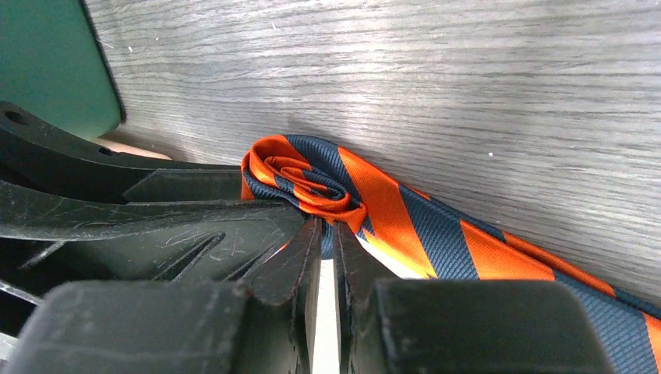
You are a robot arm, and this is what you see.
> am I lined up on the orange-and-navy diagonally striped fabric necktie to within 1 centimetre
no
